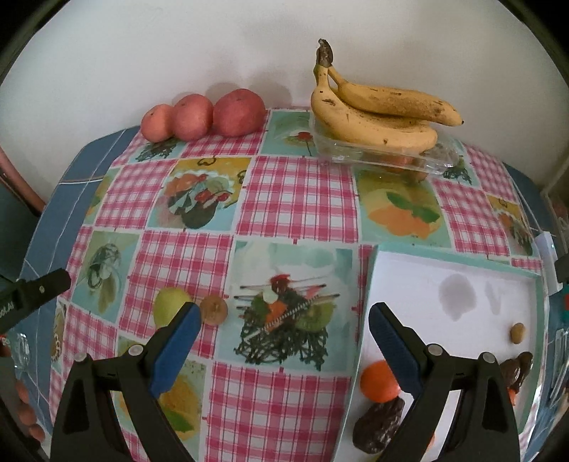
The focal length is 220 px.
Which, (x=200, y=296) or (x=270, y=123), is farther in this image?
(x=270, y=123)

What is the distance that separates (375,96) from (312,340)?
0.893ft

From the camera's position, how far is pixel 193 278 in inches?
8.20

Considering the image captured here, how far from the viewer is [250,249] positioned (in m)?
0.216

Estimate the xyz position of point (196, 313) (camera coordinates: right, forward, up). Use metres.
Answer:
(-0.044, 0.101, -0.036)

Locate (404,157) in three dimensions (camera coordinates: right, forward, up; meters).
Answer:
(0.135, 0.201, 0.095)

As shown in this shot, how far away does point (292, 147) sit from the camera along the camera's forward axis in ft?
0.932

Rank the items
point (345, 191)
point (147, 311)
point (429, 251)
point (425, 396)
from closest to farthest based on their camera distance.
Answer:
point (425, 396) → point (429, 251) → point (147, 311) → point (345, 191)

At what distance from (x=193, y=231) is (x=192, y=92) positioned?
0.973 ft

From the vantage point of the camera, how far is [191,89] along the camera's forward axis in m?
0.309

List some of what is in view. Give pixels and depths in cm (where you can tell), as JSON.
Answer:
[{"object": "yellow-green fruit", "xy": [171, 305], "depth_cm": 16.1}, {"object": "clear plastic container", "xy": [437, 161]}, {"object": "white tray", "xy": [409, 273], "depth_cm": 18.8}, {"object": "small nut", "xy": [517, 332]}, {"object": "drinking glass", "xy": [18, 348]}, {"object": "small brown fruit", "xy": [213, 309], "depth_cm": 17.2}]

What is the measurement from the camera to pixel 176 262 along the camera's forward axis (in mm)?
216

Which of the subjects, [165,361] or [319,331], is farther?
[319,331]

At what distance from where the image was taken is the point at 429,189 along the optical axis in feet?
0.789

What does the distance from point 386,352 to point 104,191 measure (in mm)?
432

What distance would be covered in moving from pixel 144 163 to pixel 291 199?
26.2 centimetres

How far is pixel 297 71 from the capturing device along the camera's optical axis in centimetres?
27.6

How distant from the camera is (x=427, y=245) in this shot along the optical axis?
0.201 m
